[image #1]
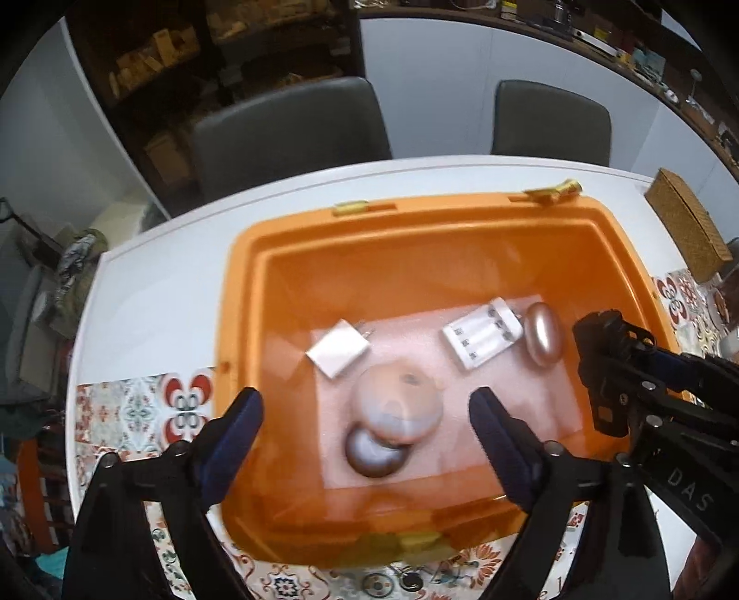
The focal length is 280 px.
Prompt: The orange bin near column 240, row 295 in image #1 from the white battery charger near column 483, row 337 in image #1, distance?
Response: 214 millimetres

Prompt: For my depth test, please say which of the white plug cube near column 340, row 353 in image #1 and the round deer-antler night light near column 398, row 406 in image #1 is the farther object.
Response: the white plug cube

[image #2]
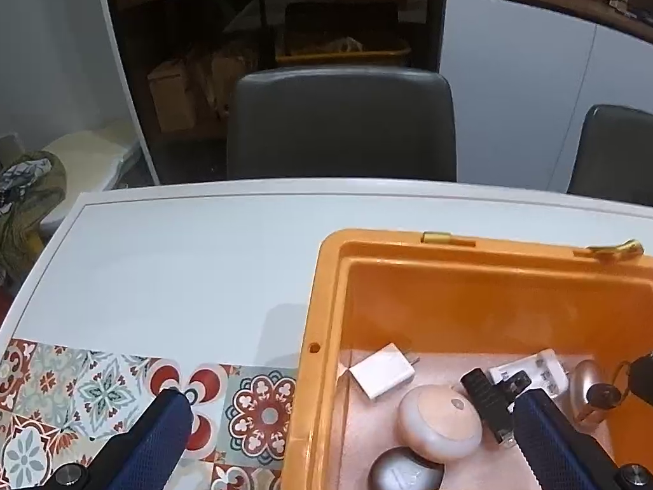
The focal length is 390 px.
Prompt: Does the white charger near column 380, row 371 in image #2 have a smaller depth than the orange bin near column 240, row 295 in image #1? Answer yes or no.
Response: no

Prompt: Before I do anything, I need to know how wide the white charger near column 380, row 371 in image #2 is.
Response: 48 millimetres

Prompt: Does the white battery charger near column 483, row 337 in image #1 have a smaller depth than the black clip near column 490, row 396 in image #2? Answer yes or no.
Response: yes

